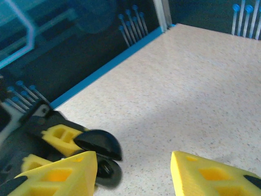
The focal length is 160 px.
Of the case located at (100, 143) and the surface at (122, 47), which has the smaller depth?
The case located at (100, 143) is closer to the camera.
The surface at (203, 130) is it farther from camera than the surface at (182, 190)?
yes
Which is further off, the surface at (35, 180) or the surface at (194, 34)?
I think the surface at (194, 34).
